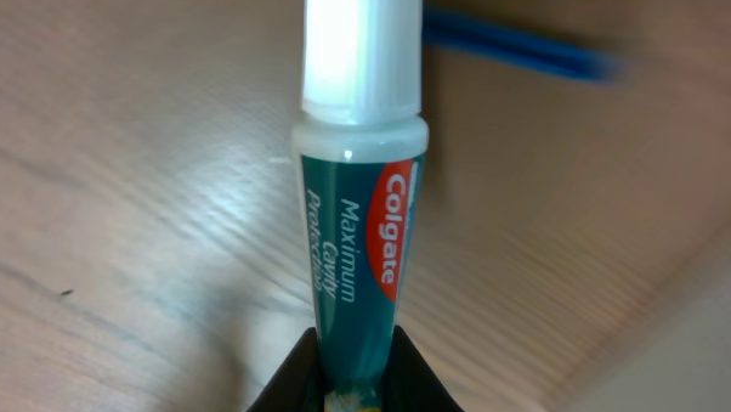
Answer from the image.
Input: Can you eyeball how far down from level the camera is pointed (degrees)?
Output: 69 degrees.
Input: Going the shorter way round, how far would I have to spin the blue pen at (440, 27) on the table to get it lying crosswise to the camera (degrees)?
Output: 14 degrees.
